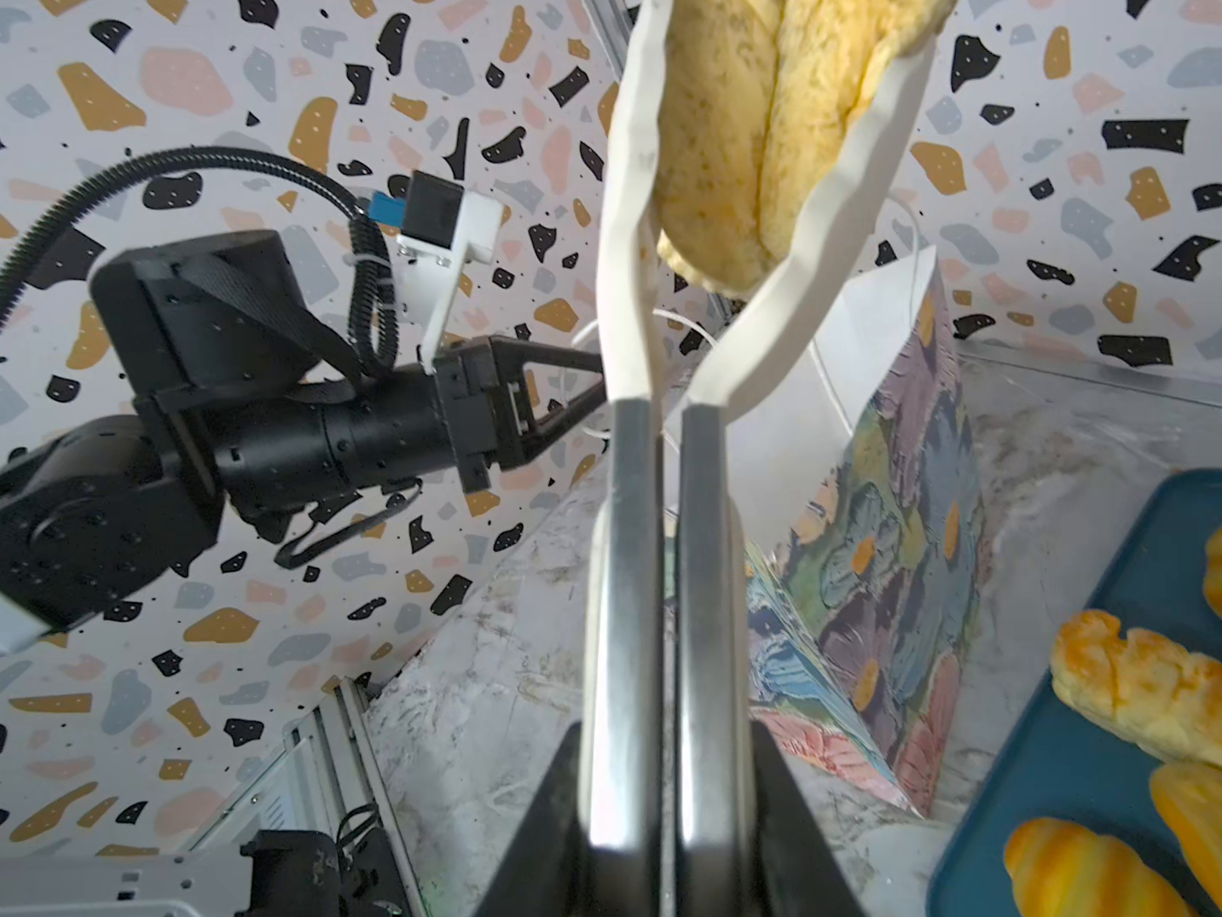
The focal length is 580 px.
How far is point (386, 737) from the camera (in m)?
0.624
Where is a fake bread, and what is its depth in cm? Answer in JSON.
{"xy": [1166, 696], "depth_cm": 32.7}
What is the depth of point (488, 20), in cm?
63.7
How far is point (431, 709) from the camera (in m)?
0.624
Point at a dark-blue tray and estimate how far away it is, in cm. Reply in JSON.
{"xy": [1074, 774], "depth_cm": 35.6}
